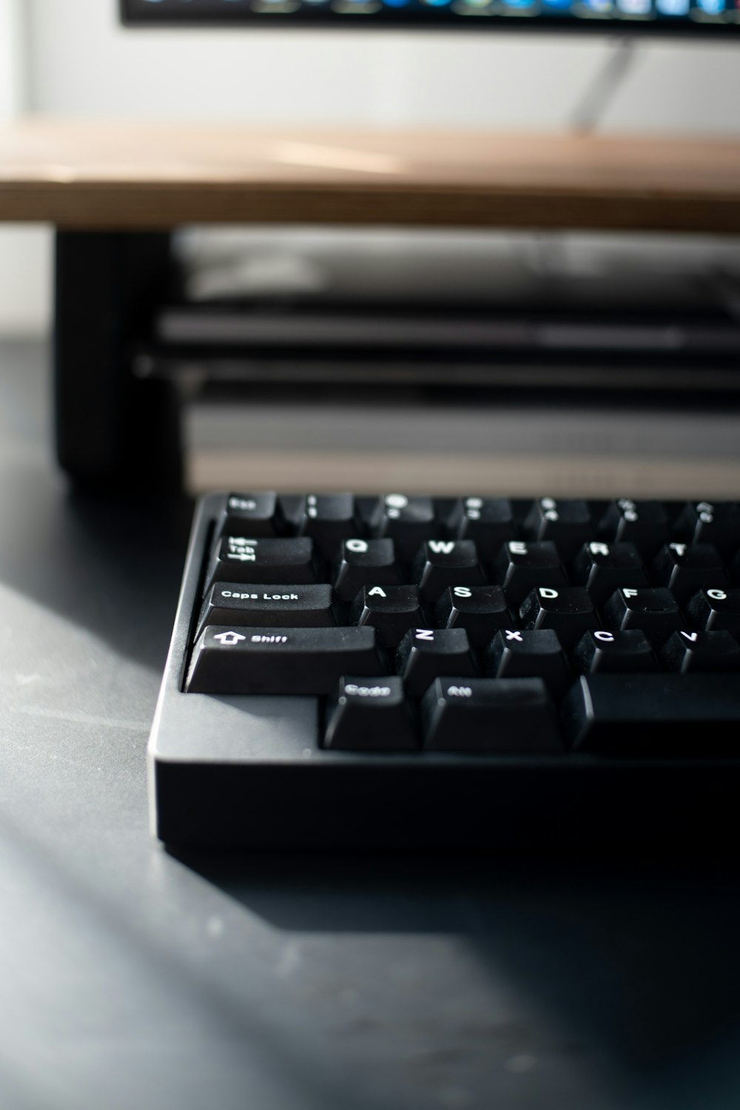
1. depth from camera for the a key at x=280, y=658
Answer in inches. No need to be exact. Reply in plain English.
That's 14 inches.
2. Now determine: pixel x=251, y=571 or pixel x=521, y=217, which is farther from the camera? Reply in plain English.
Pixel x=521, y=217 is further away.
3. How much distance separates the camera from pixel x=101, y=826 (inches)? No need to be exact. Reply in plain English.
Roughly 14 inches.
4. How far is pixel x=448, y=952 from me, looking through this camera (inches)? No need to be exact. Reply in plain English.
It's 12 inches away.
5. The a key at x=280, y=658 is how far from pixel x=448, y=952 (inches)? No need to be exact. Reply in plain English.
3 inches or so.
